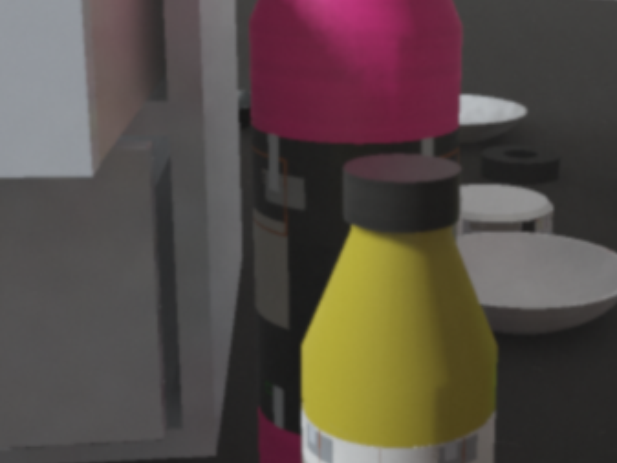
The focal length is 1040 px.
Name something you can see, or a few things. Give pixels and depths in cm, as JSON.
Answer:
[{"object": "bowl", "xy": [542, 280], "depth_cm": 63.2}, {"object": "bottle", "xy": [398, 423], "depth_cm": 25.9}]

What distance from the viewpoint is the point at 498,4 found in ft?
8.669

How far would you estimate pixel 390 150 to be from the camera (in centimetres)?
35.1

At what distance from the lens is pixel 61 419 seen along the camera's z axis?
439 mm

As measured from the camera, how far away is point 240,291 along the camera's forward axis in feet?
2.124

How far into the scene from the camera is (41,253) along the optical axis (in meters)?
0.418
